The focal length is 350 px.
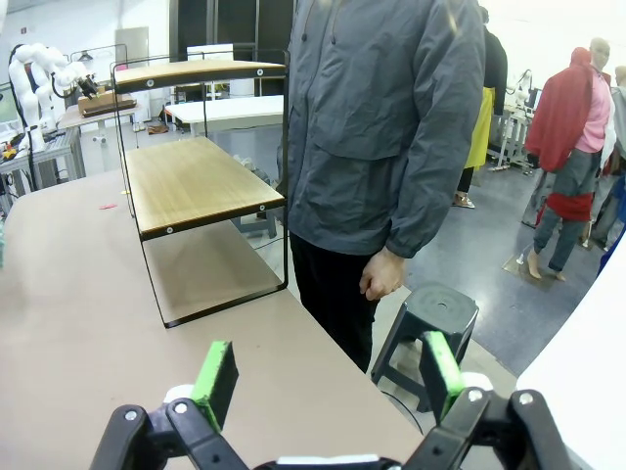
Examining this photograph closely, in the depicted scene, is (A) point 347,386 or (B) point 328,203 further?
(B) point 328,203

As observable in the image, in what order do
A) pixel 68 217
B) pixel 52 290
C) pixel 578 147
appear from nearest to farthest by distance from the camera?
pixel 52 290 < pixel 68 217 < pixel 578 147

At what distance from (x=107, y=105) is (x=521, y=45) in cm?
563.6

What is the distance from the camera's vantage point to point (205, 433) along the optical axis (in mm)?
84

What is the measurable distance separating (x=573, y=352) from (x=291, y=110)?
71.5cm

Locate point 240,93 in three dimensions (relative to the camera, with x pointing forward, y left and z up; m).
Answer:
(5.135, 1.145, 2.407)

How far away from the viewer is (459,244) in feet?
7.97

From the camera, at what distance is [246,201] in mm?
476

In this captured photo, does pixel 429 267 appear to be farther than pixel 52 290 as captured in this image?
Yes

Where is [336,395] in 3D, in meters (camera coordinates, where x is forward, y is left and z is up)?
(0.407, -0.030, -0.183)

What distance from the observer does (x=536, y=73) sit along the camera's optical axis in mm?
4189

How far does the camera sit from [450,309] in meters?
1.20

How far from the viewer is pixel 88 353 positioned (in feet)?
1.38

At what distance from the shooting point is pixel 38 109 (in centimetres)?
158.5

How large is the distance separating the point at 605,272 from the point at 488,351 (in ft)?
3.40

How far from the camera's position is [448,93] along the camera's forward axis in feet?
1.59

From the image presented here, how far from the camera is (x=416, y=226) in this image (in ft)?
1.93

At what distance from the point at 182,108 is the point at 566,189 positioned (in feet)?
7.94

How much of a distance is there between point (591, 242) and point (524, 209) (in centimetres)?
77.8

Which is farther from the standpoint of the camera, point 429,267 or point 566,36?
point 566,36

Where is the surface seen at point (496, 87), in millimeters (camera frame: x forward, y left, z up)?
(2387, -1488, 1283)

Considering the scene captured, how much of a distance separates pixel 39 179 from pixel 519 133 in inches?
214.09

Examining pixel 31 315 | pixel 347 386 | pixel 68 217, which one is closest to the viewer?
pixel 347 386
